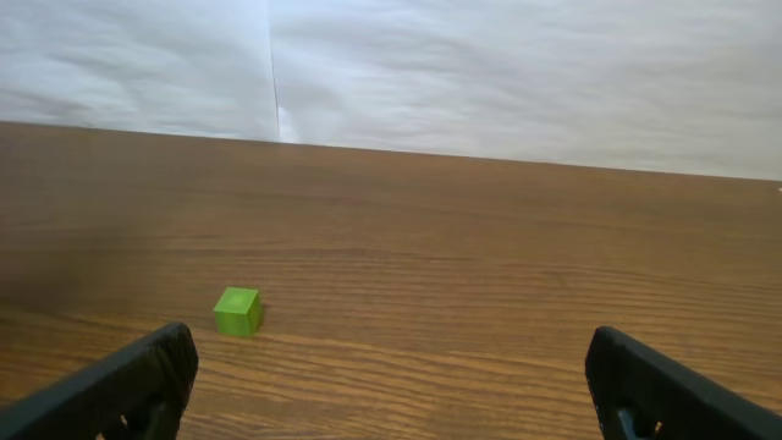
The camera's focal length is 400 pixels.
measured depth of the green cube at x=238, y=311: 0.301 m
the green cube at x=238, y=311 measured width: 0.035 m
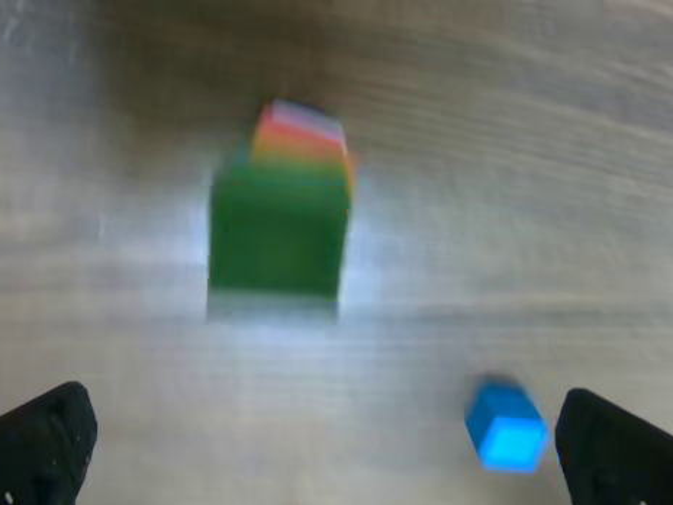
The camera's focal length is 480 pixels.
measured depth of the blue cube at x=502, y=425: 0.218 m
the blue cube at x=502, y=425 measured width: 0.037 m
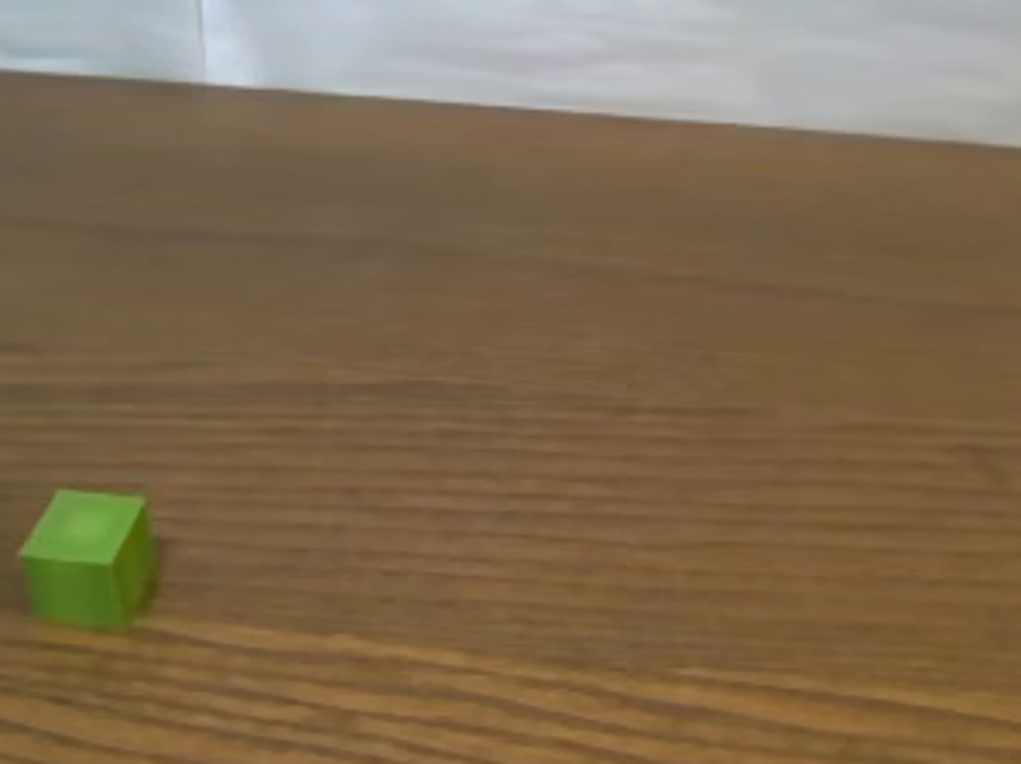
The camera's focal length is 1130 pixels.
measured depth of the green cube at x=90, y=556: 0.301 m
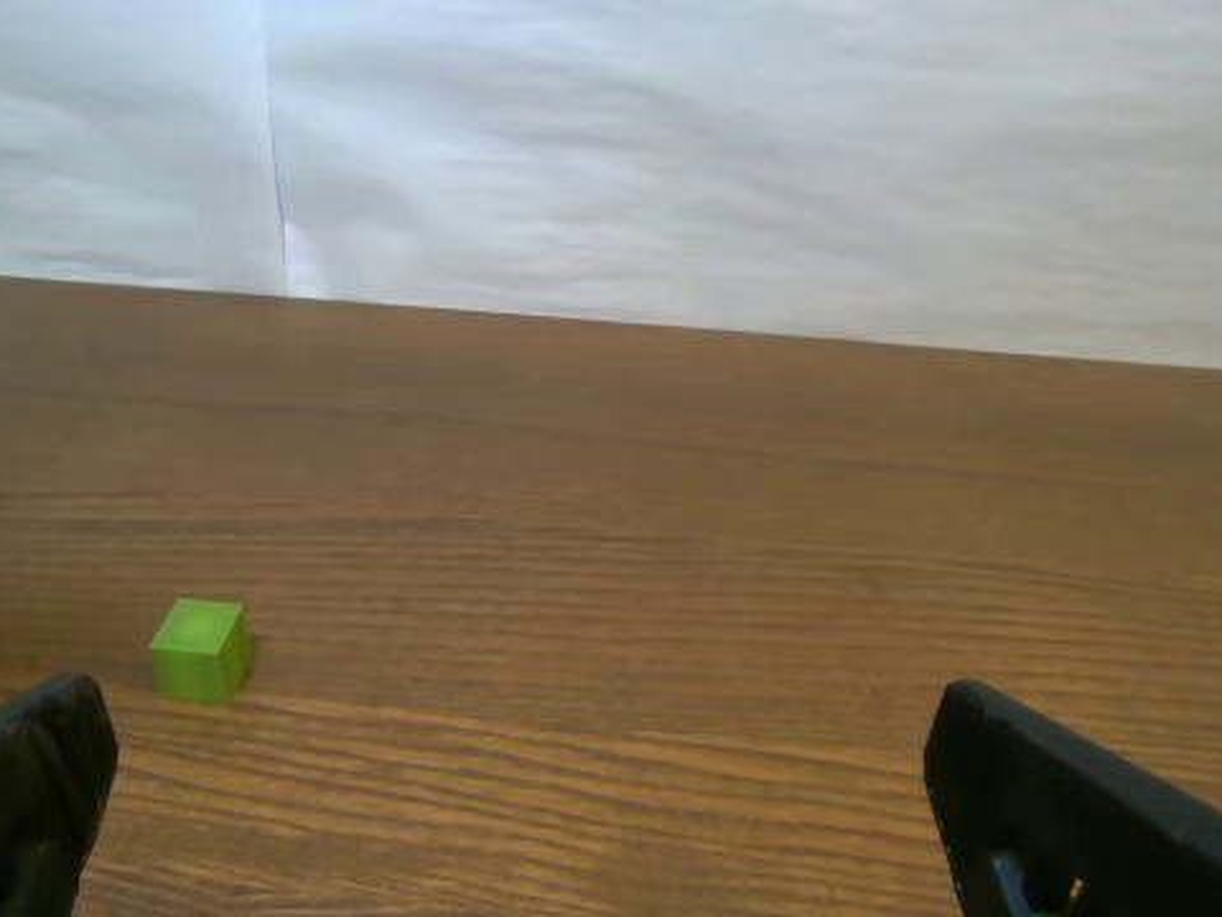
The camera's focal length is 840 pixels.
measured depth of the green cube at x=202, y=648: 0.301 m
